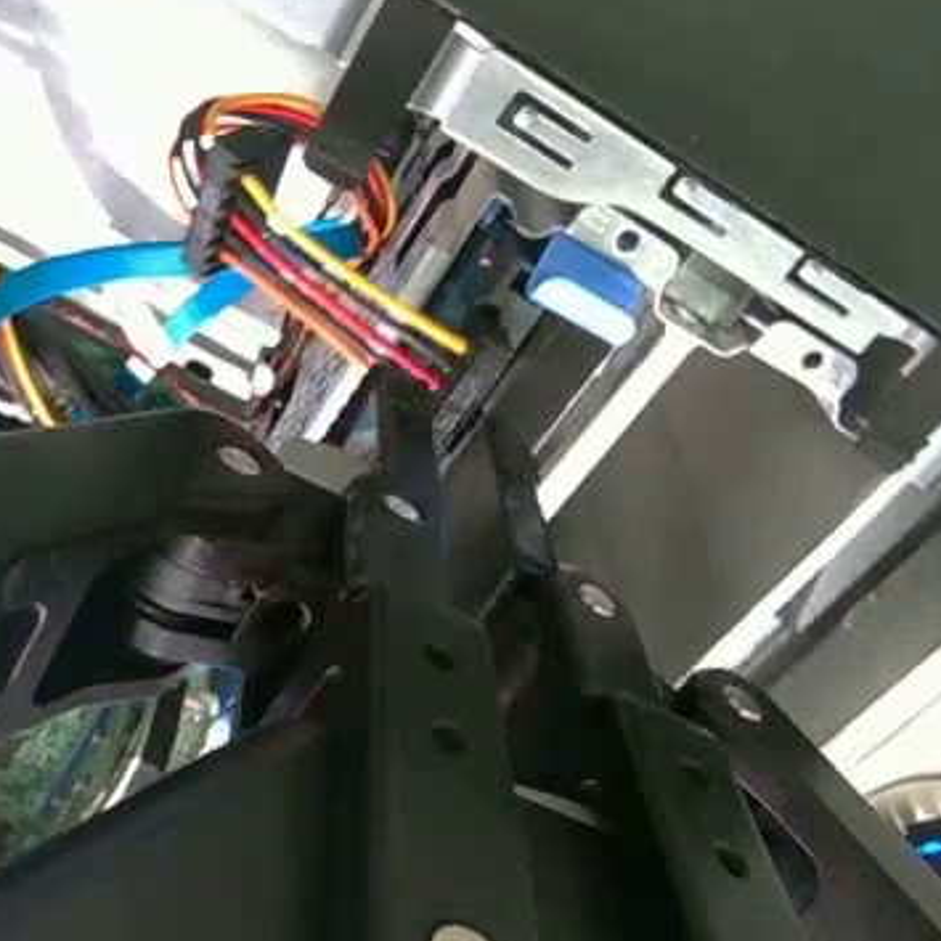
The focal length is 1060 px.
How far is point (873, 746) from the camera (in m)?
0.42
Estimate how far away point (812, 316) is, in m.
0.15
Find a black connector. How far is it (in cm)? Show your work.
Location: (253, 152)
Edges: (186, 242), (273, 128)
Span in pixels = √((273 − 186)² + (242 − 128)²) = 143 px
True span ≈ 2.2 cm
Distance from the camera = focal length × true span ÷ span in pixels = 1060 × 2.2 ÷ 143 = 16.3 cm
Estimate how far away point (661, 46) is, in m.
0.12
